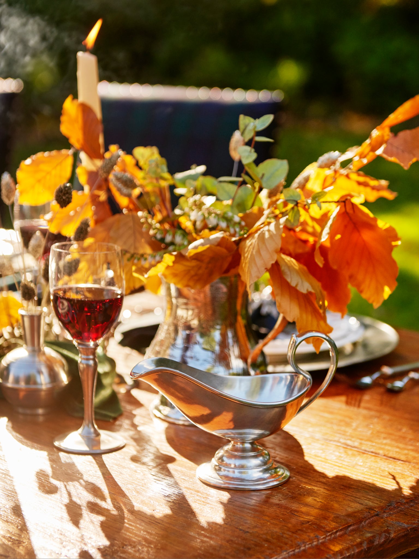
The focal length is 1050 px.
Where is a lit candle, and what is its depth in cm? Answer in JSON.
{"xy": [89, 74], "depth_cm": 110.3}
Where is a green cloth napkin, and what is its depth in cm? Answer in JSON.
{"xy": [102, 384], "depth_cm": 107.3}
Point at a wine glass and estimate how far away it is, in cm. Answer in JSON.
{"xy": [87, 325], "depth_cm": 96.6}
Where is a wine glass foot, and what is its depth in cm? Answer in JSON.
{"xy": [89, 443], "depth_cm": 97.9}
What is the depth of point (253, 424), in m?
0.927
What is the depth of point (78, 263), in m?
0.958
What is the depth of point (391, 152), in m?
0.998
